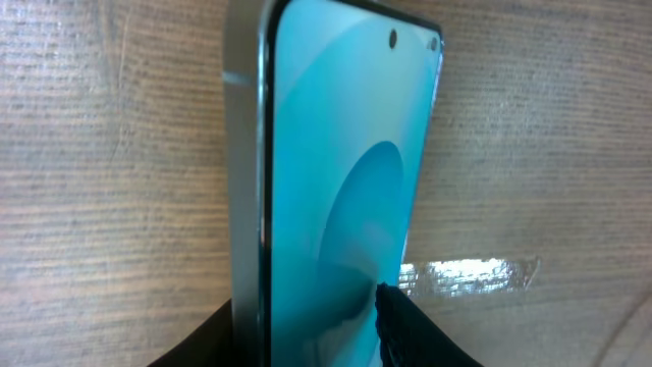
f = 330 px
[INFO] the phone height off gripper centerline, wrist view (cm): 6.5 up
